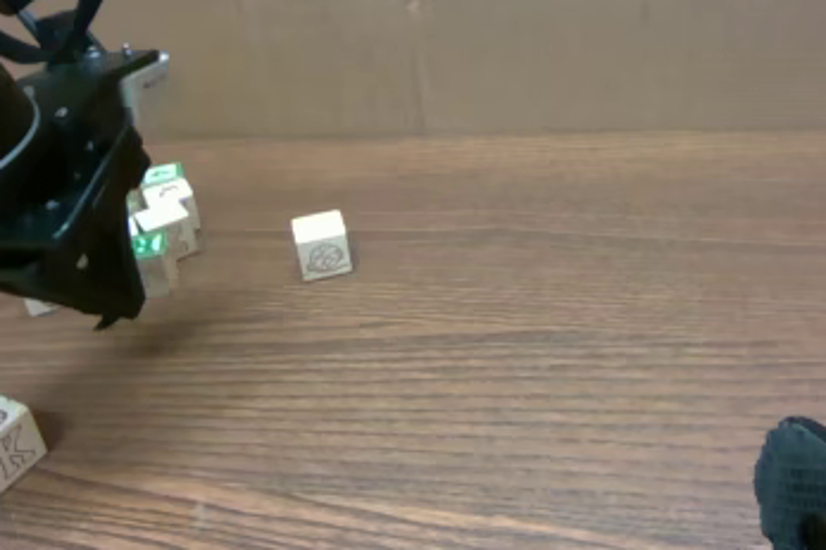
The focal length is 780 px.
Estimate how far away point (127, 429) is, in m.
0.37
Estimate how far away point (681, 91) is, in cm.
58.5
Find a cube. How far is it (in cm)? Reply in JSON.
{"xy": [320, 236], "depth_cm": 46.1}
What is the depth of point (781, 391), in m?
0.34
